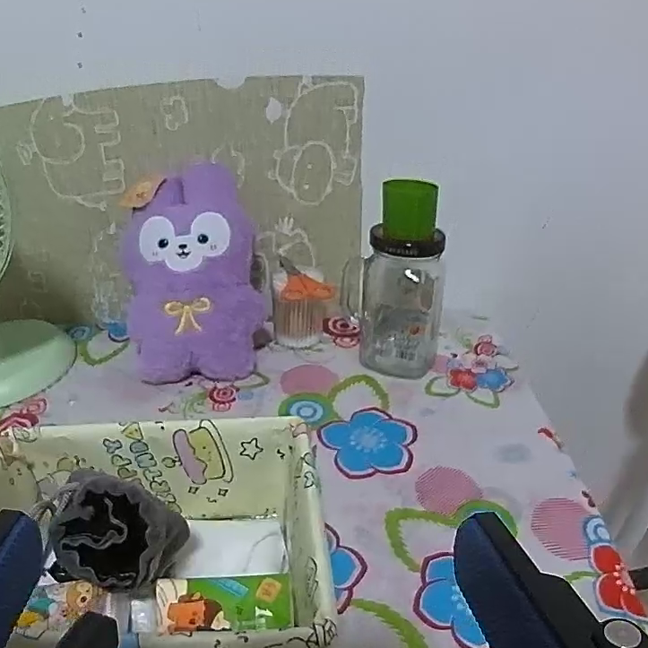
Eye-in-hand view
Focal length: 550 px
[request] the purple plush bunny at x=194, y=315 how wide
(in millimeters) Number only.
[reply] 120
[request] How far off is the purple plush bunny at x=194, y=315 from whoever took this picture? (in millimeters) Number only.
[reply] 523
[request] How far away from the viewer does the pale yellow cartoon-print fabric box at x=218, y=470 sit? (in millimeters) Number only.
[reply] 343
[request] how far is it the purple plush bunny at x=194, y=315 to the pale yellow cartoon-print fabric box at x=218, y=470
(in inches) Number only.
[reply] 8.4
